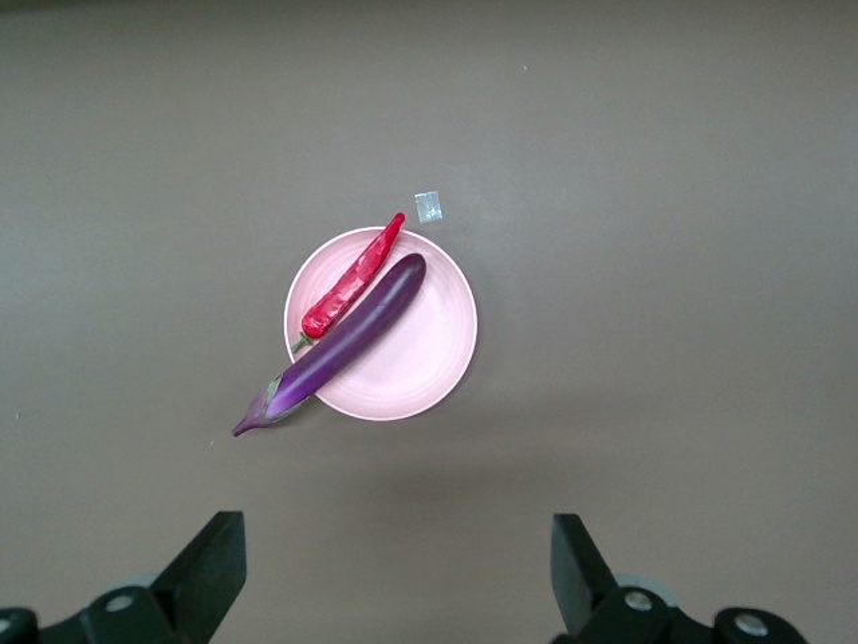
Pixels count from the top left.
the eggplant located at (382,307) tip-to-tip length:
24 centimetres
the eggplant located at (382,307) distance from lens:
50 centimetres
the eggplant located at (382,307) width (real):
3 centimetres
